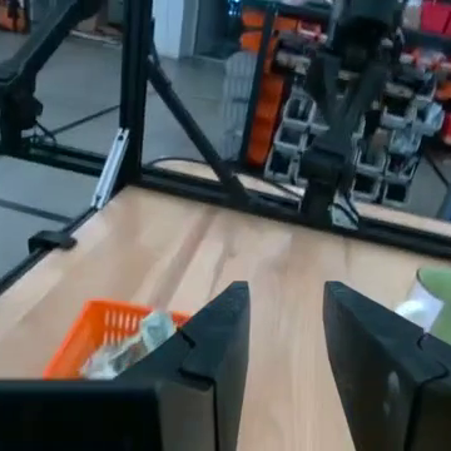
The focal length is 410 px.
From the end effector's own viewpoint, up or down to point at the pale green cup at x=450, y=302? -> Down.
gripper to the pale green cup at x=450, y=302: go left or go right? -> Right.
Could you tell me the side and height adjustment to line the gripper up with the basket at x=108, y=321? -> Left: 0.150 m, down: 0.175 m.
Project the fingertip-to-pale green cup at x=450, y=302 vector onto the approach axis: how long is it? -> 0.280 m.
